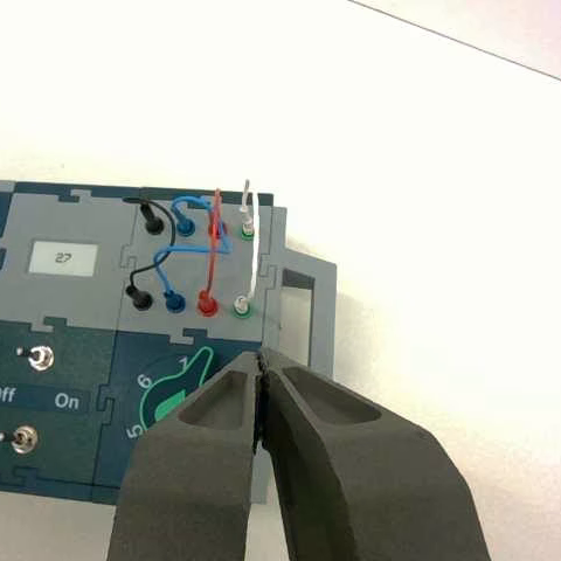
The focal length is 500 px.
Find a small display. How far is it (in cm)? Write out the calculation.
Pixel: (62, 257)
Edge pixels: (30, 256), (94, 261)
Size in the image = sqrt((94 - 30)**2 + (261 - 256)**2) = 64 px
Physical size ~ 4.8 cm
Distance from the camera = focal length * physical size / size in the image = 500 * 4.8 / 64 = 37.5 cm
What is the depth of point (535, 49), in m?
0.44
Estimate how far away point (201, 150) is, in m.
0.46
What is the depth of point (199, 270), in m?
0.35
